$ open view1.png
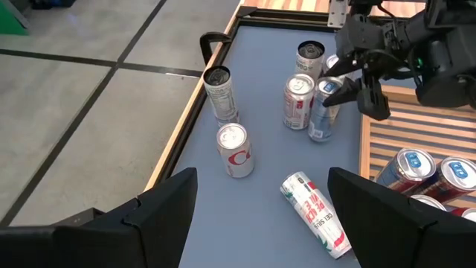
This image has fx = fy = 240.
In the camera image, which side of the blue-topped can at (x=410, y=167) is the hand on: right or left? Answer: left
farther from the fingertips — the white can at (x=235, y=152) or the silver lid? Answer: silver lid
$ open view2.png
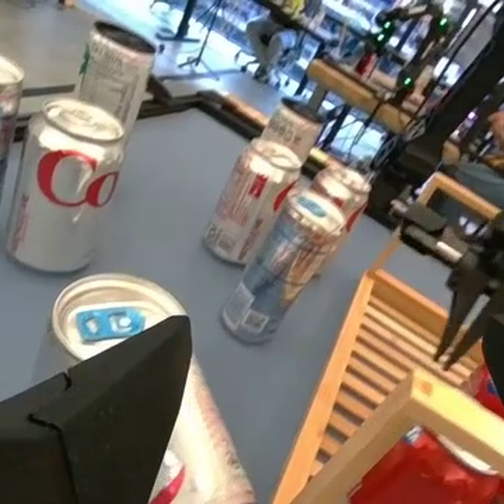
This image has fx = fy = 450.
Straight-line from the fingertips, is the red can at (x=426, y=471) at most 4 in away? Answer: No.
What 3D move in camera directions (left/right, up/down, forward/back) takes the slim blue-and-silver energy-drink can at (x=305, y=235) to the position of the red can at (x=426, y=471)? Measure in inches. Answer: right: 2.3, then down: 4.9, then back: 4.4
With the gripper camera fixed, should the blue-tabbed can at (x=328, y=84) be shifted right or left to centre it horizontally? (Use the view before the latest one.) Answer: left
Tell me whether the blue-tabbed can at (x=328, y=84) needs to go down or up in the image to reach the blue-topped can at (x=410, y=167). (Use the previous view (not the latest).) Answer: down
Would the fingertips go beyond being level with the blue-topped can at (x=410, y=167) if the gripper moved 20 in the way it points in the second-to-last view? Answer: Yes.
